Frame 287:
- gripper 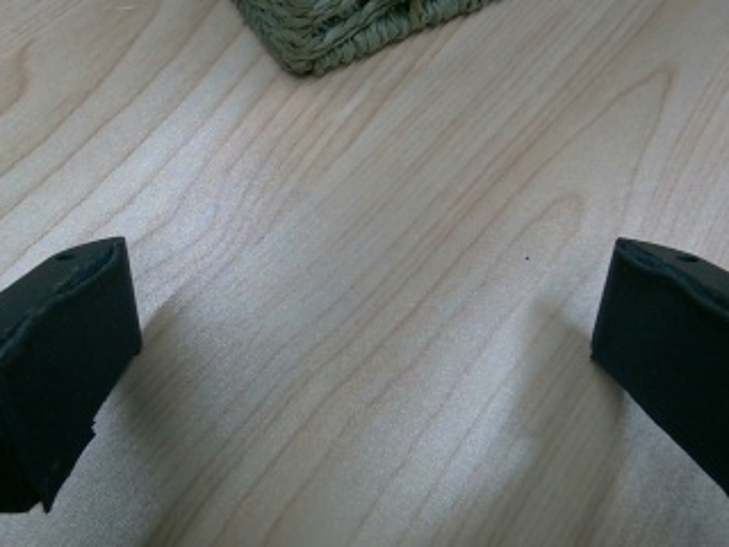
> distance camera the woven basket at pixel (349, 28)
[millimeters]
~115 millimeters
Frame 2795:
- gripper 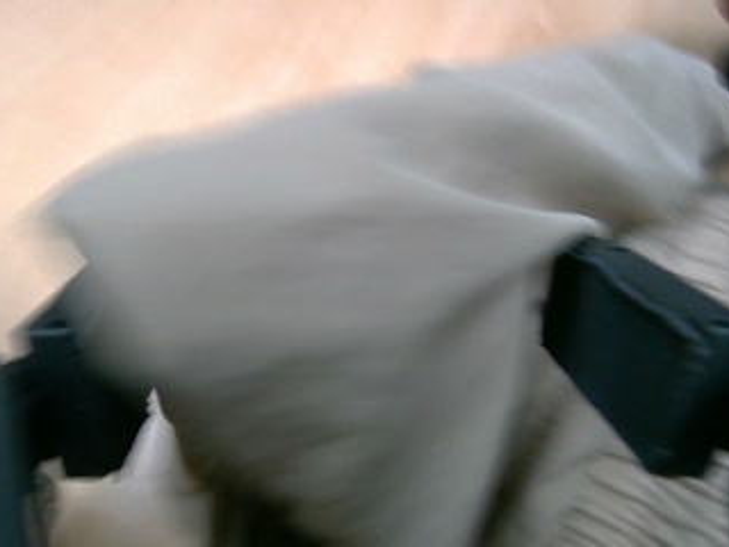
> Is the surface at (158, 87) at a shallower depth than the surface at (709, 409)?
no
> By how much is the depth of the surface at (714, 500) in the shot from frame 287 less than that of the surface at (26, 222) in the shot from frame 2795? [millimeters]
116 millimeters
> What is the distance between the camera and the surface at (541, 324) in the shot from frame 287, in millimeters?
~102 millimeters
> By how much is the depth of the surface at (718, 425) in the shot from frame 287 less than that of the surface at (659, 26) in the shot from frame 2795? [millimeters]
248 millimeters
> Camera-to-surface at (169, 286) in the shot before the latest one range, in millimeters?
~99 millimeters
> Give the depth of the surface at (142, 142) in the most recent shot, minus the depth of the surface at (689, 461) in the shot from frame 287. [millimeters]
144 millimeters
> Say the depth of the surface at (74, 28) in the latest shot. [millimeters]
~289 millimeters
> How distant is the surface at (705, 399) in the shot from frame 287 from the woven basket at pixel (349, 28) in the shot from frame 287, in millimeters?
~100 millimeters
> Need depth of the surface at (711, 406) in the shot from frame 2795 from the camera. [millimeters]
~70 millimeters
